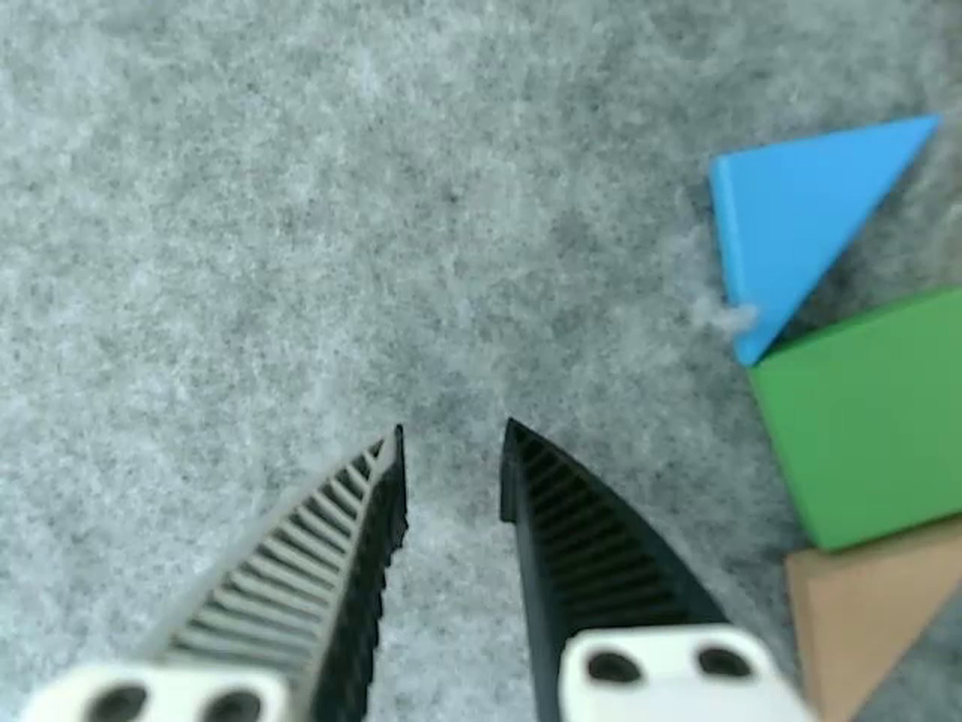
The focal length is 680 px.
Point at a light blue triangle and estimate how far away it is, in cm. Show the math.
Pixel: (789, 226)
Edge pixels: (731, 154), (847, 245)
Size in pixels = sqrt((847 - 731)**2 + (245 - 154)**2) = 147 px
True size ~ 2.3 cm
Depth = focal length * true size / size in pixels = 680 * 2.3 / 147 = 10.6 cm
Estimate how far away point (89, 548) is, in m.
0.139
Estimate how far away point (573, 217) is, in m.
0.120
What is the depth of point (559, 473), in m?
0.110
